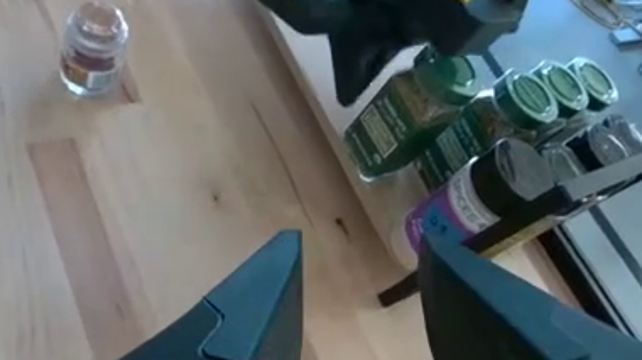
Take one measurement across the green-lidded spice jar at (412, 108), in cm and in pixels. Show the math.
Actual size ≈ 5.0 cm
Endpoints: (386, 83), (438, 133)
Size in the image = √((438 - 386)² + (133 - 83)²) = 72 px
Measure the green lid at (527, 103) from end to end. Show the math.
Actual size ≈ 4.0 cm
Endpoints: (505, 76), (543, 123)
Size in the image = √((543 - 505)² + (123 - 76)²) = 60 px
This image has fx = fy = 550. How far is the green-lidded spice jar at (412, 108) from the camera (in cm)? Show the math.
Depth = focal length · actual size / size in the image = 550 · 5.0 / 72 = 38.2 cm
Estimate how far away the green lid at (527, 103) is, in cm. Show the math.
Depth = focal length · actual size / size in the image = 550 · 4.0 / 60 = 36.7 cm
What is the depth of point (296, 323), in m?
0.089
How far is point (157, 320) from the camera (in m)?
0.332
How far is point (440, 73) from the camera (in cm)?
34.4
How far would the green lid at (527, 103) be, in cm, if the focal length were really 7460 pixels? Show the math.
Depth = focal length · actual size / size in the image = 7460 · 4.0 / 60 = 497.3 cm
